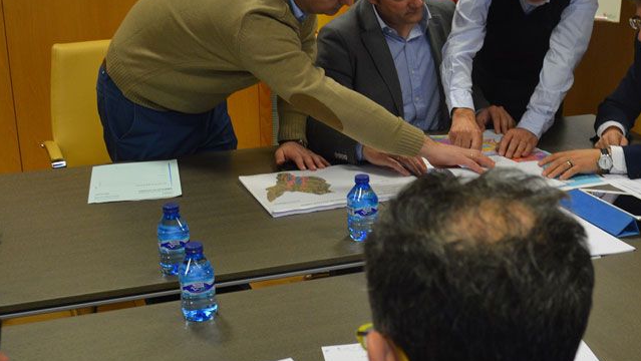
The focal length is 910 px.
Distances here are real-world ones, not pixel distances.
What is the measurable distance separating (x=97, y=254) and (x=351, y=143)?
3.12 ft

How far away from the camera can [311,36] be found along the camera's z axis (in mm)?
2956

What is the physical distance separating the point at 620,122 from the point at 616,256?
1.00 meters

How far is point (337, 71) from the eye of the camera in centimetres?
323

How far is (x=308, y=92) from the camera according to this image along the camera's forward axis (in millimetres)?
2664

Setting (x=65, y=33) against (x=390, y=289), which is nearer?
(x=390, y=289)

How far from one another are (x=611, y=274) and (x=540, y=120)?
1.13 m

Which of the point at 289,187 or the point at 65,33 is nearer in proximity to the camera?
the point at 289,187

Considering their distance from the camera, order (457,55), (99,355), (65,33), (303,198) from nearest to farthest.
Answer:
(99,355)
(303,198)
(457,55)
(65,33)

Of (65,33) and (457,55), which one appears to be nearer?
(457,55)

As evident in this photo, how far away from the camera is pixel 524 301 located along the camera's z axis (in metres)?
0.86

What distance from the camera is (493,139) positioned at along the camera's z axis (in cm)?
313

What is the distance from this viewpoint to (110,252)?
7.45ft

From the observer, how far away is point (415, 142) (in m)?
2.69

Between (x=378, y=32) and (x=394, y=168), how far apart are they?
2.09ft

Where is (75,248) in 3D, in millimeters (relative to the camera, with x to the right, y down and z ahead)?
(-602, 169, 2302)

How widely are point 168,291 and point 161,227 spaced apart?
0.17 m

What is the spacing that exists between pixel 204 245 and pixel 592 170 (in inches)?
48.9

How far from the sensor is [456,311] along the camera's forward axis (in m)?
0.87

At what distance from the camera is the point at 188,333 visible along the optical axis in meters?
1.86

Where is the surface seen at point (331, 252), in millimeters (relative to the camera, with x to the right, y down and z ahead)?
(28, 178, 2241)

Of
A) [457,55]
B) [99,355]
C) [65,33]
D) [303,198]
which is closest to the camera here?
[99,355]

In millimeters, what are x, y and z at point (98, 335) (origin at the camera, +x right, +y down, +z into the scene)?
(-445, 313, 1861)
